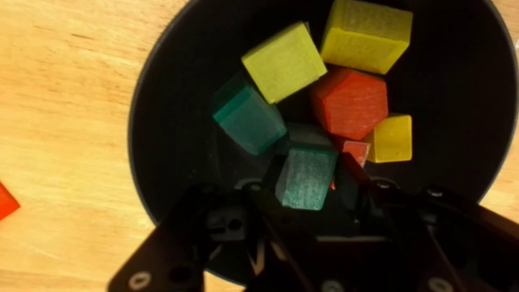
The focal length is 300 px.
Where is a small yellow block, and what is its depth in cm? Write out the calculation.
Pixel: (284, 64)
Endpoints: (254, 81), (314, 46)
Size in pixels = sqrt((314 - 254)^2 + (81 - 46)^2) = 69 px
Real size ≈ 3.3 cm
Distance from the camera = focal length * real size / size in pixels = 300 * 3.3 / 69 = 14.3 cm
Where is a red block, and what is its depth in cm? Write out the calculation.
Pixel: (348, 91)
Endpoints: (311, 93), (387, 114)
Size in pixels = sqrt((387 - 311)^2 + (114 - 93)^2) = 79 px
Real size ≈ 4.2 cm
Distance from the camera = focal length * real size / size in pixels = 300 * 4.2 / 79 = 15.9 cm
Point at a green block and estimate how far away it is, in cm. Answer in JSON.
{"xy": [247, 118], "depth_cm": 15.0}
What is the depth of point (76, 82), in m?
0.173
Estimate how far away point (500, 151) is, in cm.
13.7
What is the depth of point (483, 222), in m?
0.104
